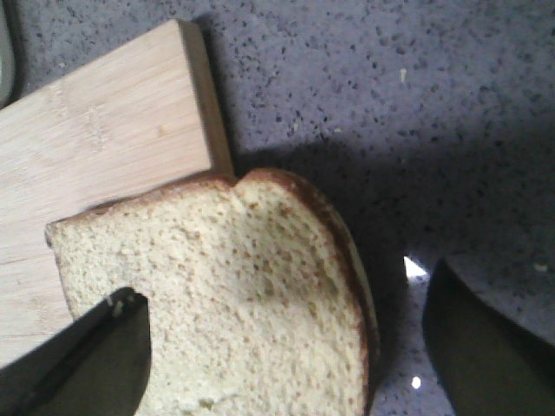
Q1. What distance is the bread from the robot's fingertips? Write numbers in words.
A1. Four centimetres.

